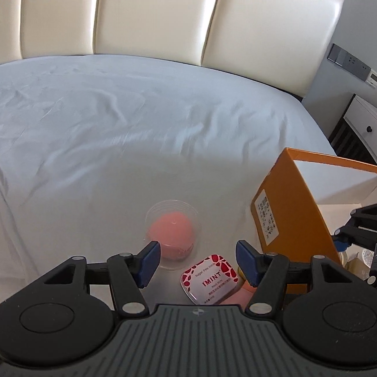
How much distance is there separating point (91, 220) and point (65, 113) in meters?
0.316

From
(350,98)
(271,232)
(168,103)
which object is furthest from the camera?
(350,98)

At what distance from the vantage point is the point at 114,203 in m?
0.288

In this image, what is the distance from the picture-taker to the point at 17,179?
279 millimetres

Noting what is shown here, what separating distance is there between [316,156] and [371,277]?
0.181 metres

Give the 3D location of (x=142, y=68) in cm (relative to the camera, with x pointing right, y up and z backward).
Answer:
(-16.4, 42.0, -66.2)

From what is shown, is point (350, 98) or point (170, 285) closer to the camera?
point (170, 285)

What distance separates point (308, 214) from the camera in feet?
0.622

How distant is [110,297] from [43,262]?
10.0cm

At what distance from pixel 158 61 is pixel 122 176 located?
62.2 centimetres

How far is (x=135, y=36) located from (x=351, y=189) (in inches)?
34.58

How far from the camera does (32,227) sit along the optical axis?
235 mm

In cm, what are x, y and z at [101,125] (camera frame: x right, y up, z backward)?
(-17.9, 13.1, -40.7)

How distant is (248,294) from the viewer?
0.191 metres

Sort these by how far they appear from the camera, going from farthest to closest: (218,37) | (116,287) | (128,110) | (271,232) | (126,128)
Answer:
(218,37) > (128,110) > (126,128) > (271,232) > (116,287)

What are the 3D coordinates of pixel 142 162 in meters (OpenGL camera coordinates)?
(-0.076, 0.044, -0.351)

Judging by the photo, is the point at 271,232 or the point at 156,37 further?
the point at 156,37

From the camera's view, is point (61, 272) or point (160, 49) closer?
point (61, 272)

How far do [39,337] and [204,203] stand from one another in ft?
0.931

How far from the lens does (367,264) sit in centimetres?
22.6

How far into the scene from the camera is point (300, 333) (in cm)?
4.4

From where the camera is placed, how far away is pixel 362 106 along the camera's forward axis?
0.685 m

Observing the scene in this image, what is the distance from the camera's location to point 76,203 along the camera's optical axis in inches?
10.87
